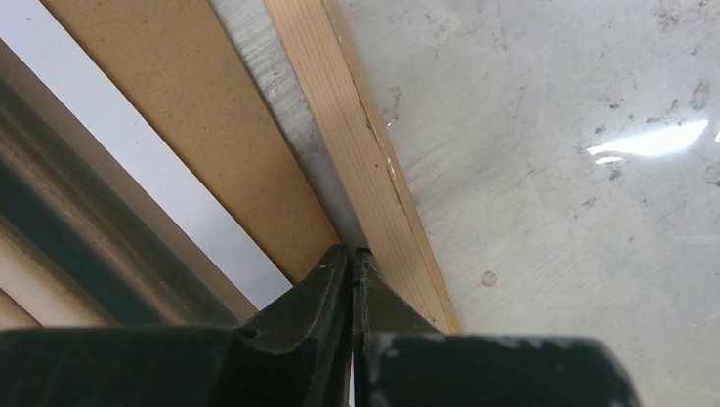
(1) What's the depth to point (268, 51)?
Solution: Approximately 13.2 cm.
(2) What's the depth to point (355, 278)?
Solution: Approximately 11.7 cm.
(3) What's the depth to point (198, 125)?
Solution: Approximately 13.4 cm.
(4) What's the depth to point (125, 154)?
Solution: Approximately 13.5 cm.
(5) What's the depth to point (119, 205)?
Solution: Approximately 14.0 cm.
